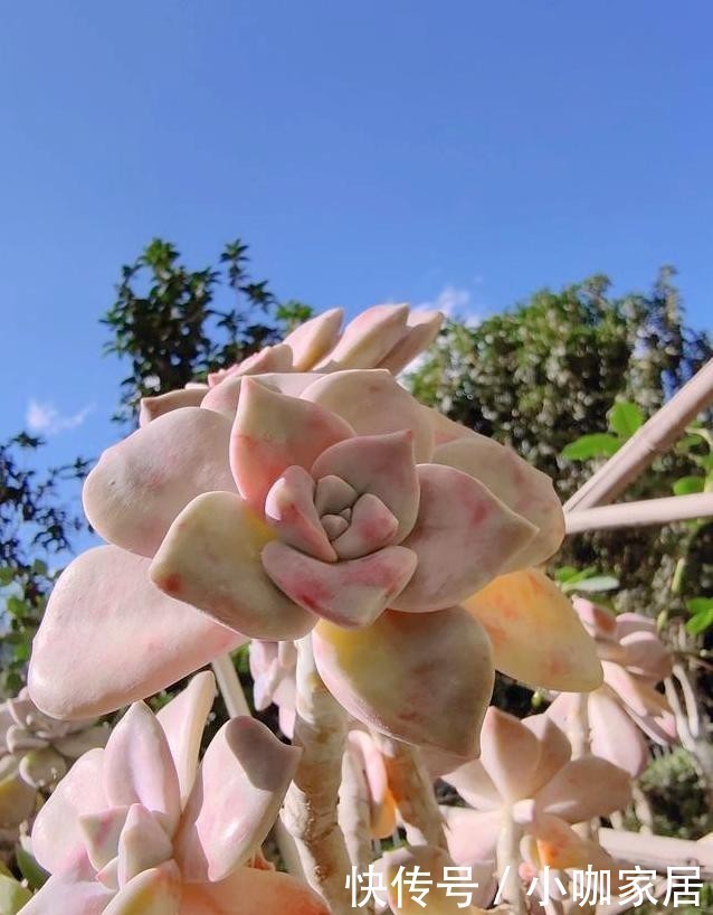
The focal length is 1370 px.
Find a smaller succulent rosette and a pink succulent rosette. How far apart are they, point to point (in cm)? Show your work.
Smaller succulent rosette: at (624, 689), depth ≈ 40.8 cm
Pink succulent rosette: at (307, 544), depth ≈ 22.5 cm
Difference across the image ≈ 10.4 cm
Depth difference = 40.8 − 22.5 = 18.3 cm
Straight-line distance = √(difference across the image² + depth difference²) = √(10.4² + 18.3²) = 21.0 cm
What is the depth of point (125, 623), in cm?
23.1
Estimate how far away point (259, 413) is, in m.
0.23
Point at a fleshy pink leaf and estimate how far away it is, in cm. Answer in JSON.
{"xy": [116, 637], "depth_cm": 23.0}
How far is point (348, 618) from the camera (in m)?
0.21
